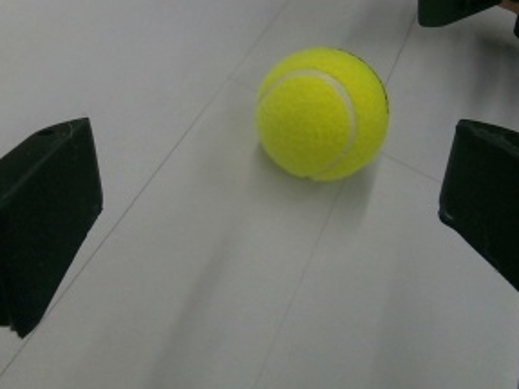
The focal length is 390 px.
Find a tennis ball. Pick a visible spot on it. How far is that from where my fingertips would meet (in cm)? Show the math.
Where the fingertips would meet: pixel (263, 155), depth ≈ 10.8 cm
Tennis ball: pixel (320, 118), depth ≈ 17.2 cm
Ahead = object depth − fingertip depth = 17.2 − 10.8 = 6.4 cm
Right of the fingertips ≈ 2.8 cm
Down from the fingertips ≈ -1.9 cm
Total distance = √(ahead² + right² + down²) = √(6.4² + 2.8² + (-1.9)²) = 7.2 cm
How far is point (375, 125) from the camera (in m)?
0.18
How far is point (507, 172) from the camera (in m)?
0.08
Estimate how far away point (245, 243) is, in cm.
19.6
